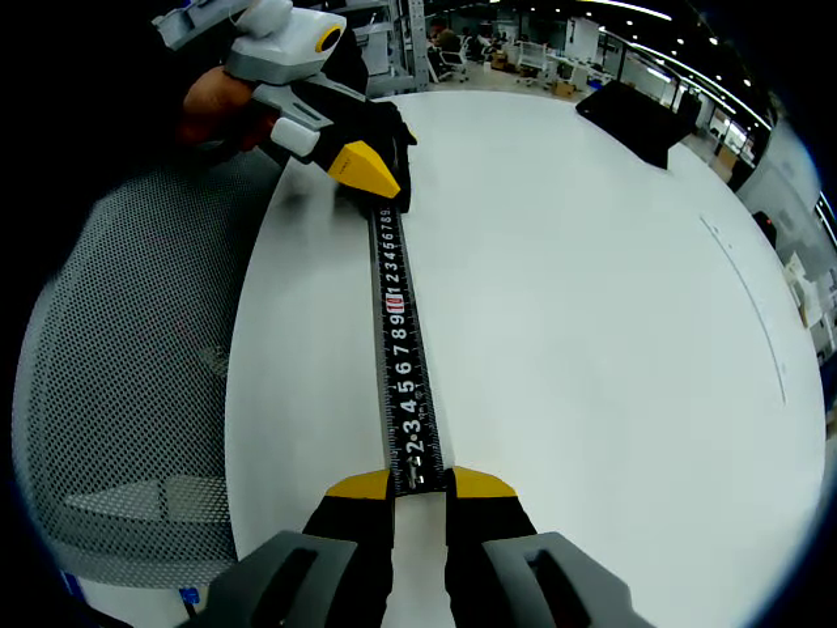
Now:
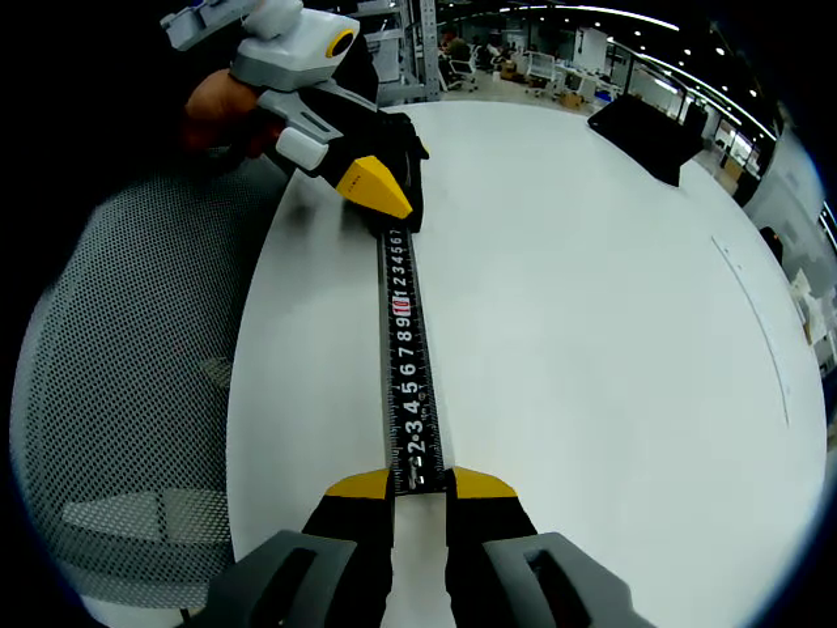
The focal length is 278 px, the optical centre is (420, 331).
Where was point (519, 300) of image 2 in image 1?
[508, 277]
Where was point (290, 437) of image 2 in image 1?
[288, 413]
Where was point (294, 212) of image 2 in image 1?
[289, 199]
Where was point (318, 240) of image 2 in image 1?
[312, 225]
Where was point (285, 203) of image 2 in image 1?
[280, 190]
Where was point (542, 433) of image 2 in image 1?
[532, 404]
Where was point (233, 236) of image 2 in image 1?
[229, 225]
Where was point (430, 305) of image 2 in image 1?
[422, 287]
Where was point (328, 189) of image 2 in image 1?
[321, 174]
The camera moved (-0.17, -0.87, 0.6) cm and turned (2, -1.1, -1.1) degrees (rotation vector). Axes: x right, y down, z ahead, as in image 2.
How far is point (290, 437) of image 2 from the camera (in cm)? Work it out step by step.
In image 1: (288, 413)
Lens distortion: too large to triangulate
Depth ≈ 13.4 cm
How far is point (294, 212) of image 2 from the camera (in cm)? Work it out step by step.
In image 1: (289, 199)
Lens distortion: too large to triangulate
Depth ≈ 23.2 cm
